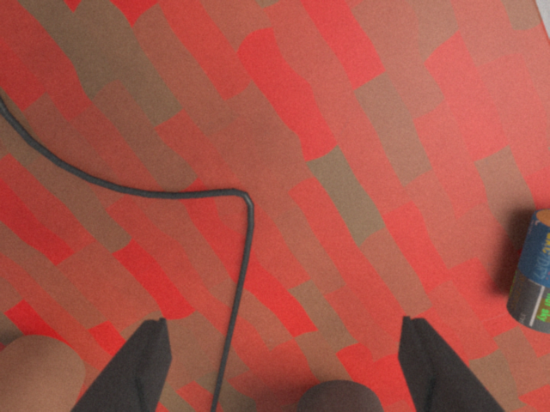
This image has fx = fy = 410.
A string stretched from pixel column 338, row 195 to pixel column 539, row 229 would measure 10.4 cm.
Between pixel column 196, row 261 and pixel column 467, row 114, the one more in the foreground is pixel column 467, row 114.
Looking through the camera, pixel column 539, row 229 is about 21.4 cm away.
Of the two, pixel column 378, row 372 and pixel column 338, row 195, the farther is pixel column 378, row 372.
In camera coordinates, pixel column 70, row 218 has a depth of 24.3 cm.
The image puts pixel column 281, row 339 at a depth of 27.6 cm.
